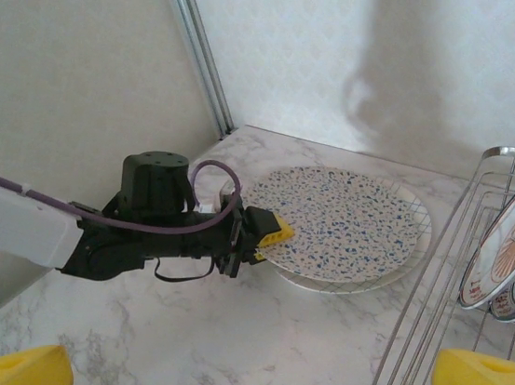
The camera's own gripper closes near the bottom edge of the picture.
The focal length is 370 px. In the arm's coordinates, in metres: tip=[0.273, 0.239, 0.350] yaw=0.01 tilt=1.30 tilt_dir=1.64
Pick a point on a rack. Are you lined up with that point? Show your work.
Rack: pixel (422, 315)
Spot straight below the gripper: below the picture
Error right in the picture ≈ 0.135 m
Error up in the picture ≈ 0.218 m
Picture right, in the arm's axes = (cos(yaw), sin(yaw)) = (cos(0.01), sin(0.01)) = (1.000, 0.010)
Picture up, in the arm's axes = (-sin(yaw), cos(yaw)) = (-0.010, 1.000)
Move = error right · picture right + error up · picture up = 0.135 · (1.000, 0.010) + 0.218 · (-0.010, 1.000) = (0.133, 0.219) m
Goal = tip + move = (0.273, 0.239) + (0.133, 0.219) = (0.406, 0.458) m
Length of the move = √(0.133² + 0.219²) = 0.256 m
Lined up (within 0.02 m)? 0.256 ≥ 0.02, so no
